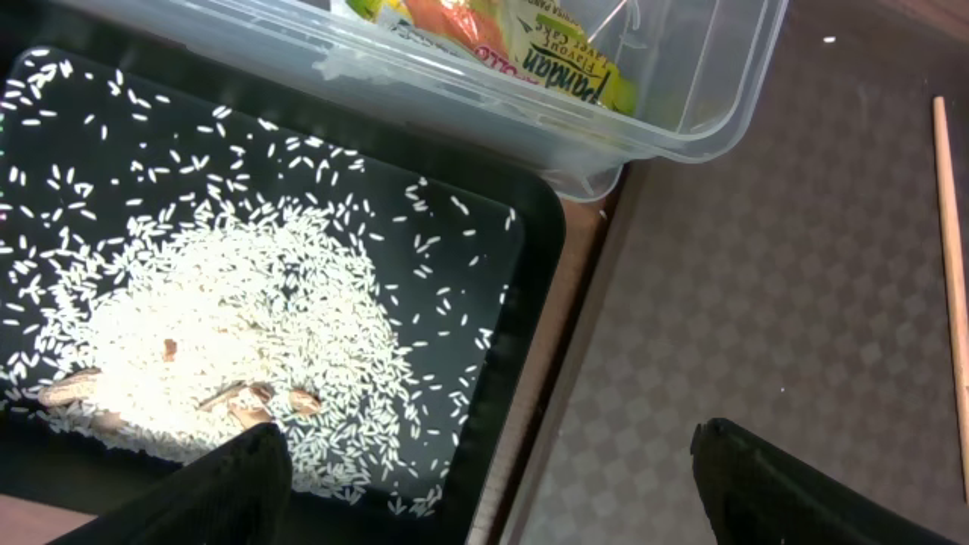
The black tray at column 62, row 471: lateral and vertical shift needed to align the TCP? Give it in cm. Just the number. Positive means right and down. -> (-18.9, +10.2)
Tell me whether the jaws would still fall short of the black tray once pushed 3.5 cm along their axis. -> Yes
